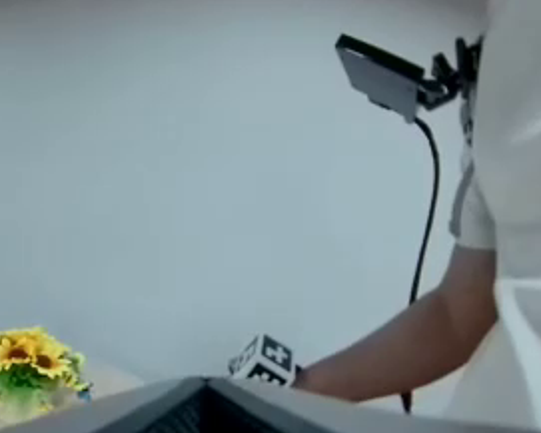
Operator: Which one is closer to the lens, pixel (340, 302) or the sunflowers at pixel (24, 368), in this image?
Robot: sunflowers at pixel (24, 368)
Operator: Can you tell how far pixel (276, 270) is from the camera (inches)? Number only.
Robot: 37.9
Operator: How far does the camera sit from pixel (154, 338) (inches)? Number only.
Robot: 36.5
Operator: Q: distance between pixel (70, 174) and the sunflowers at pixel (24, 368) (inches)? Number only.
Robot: 32.9
